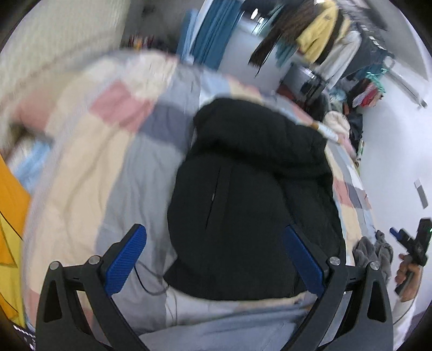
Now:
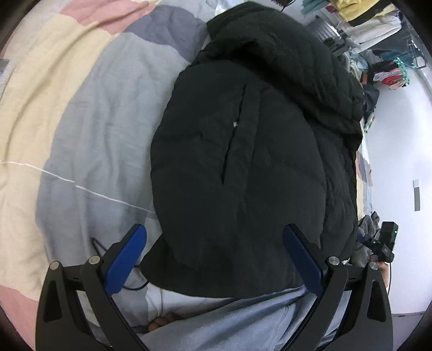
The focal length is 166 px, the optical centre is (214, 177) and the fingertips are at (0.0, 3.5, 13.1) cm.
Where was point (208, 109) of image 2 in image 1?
[197, 190]
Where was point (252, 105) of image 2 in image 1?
[224, 181]
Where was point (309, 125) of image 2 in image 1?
[276, 182]
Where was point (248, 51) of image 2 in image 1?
[219, 144]
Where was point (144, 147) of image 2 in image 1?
[163, 214]
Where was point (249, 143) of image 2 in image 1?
[222, 207]
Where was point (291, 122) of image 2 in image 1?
[257, 186]
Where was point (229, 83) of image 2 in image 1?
[208, 170]
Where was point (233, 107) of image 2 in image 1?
[211, 184]
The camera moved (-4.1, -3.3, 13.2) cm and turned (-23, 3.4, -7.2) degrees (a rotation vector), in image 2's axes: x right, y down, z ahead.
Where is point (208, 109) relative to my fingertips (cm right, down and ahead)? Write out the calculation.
Match in image 1: (197, 190)
Lens distortion: small
With the camera's turn undone = (197, 190) rotated by (23, -3.4, 7.2) degrees = (188, 118)
Parallax in x = 188 − 208 = -20 px
Pixels from centre = 188 − 214 = -26 px
Depth = (focal length × move right − pixels from centre × move ahead) ÷ parallax = (166 × (-4.1) − (-26) × 13.2) ÷ (-20) = (-680.6 − (-343.2)) ÷ (-20) = -337.4 ÷ (-20) = 16.9 cm
Right of the camera ≈ -0.6 cm
Down from the camera ≈ -7.3 cm
Offset = (right, down, depth) − fingertips = (-0.6, -7.3, 16.9) − (0.0, 3.5, 13.1) = (-0.6, -10.8, 3.8) cm
Would the fingertips close on that exact spot? no
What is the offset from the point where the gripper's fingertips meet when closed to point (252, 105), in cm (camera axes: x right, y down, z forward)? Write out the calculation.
Match in image 1: (224, 181)
Lens distortion: too large to triangulate
Depth by eye ≈ 19.5 cm
Right of the camera ≈ 4.9 cm
Down from the camera ≈ -9.2 cm
Offset = (right, down, depth) − fingertips = (4.9, -9.2, 19.5) − (0.0, 3.5, 13.1) = (4.9, -12.7, 6.4) cm
Would the fingertips close on that exact spot? no
